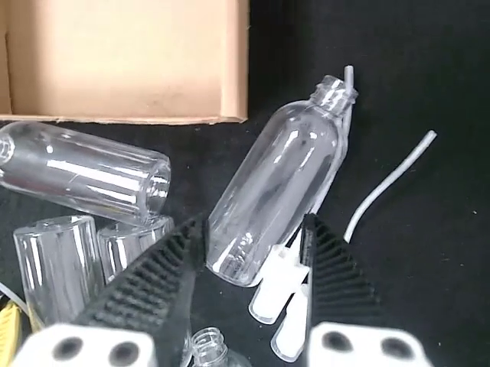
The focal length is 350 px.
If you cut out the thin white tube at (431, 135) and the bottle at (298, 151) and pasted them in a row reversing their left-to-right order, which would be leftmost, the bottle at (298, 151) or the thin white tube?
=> the thin white tube
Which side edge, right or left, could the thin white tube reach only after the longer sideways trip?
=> left
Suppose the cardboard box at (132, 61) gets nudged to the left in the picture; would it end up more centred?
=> no
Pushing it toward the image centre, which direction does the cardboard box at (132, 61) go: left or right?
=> right
